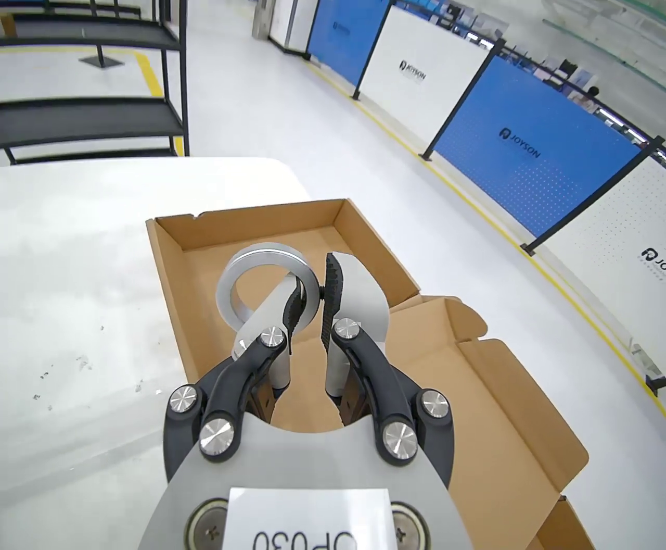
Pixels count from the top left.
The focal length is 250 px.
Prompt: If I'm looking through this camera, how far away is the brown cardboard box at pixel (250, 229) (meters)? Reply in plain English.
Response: The camera is separated from the brown cardboard box at pixel (250, 229) by 0.39 metres.

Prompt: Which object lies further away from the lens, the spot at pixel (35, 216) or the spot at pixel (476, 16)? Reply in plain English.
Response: Measured from the camera, the farther of the spot at pixel (35, 216) and the spot at pixel (476, 16) is the spot at pixel (476, 16).

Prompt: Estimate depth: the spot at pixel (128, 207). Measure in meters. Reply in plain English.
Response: Along the camera's viewing axis, the spot at pixel (128, 207) is 0.38 metres out.

